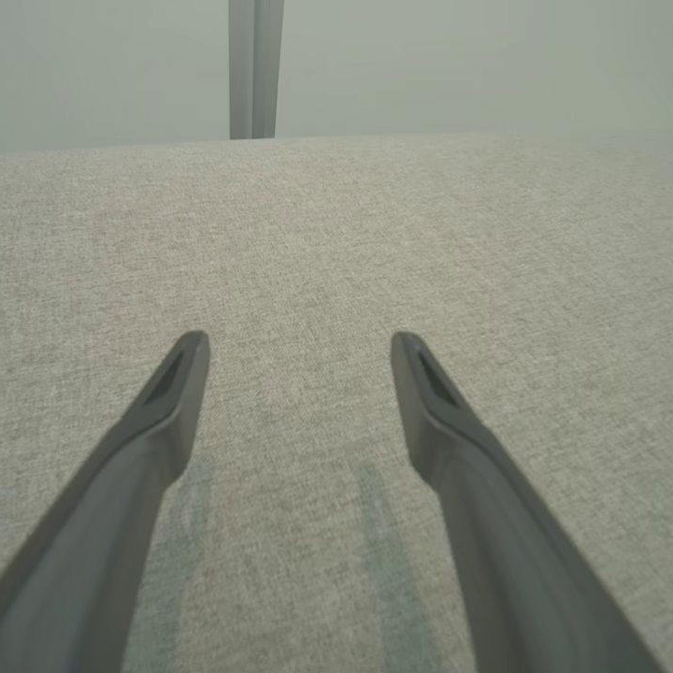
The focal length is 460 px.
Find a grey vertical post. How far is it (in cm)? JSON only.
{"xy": [255, 66], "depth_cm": 59.2}
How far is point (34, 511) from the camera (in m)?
0.12
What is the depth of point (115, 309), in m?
0.17
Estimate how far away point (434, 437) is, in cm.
7.8
